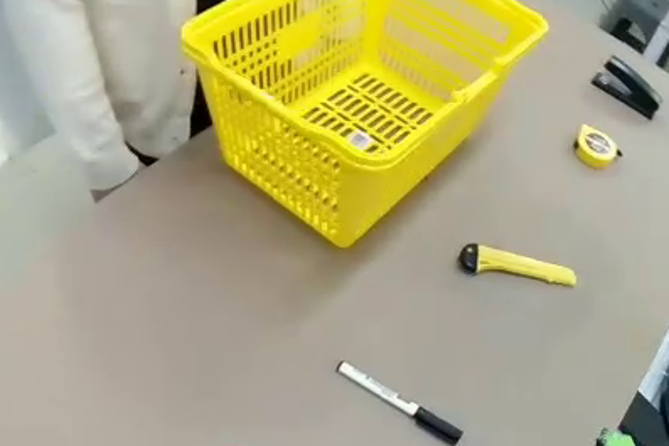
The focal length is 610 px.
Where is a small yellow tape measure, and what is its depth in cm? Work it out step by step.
Location: (599, 145)
Opposite edges: (576, 139), (616, 159)
Size in the image = √((616 - 576)² + (159 - 139)²) = 45 px
Actual size ≈ 6.4 cm
Distance from the camera = focal length × actual size / size in the image = 610 × 6.4 / 45 = 86.8 cm
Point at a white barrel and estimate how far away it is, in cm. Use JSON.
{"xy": [400, 403], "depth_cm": 57.9}
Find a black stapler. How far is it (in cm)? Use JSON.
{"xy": [626, 83], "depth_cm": 91.8}
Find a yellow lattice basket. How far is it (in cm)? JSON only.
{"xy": [359, 79], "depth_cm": 80.9}
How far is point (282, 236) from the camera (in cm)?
65.3
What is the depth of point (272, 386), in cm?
56.5
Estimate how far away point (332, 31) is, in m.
0.711
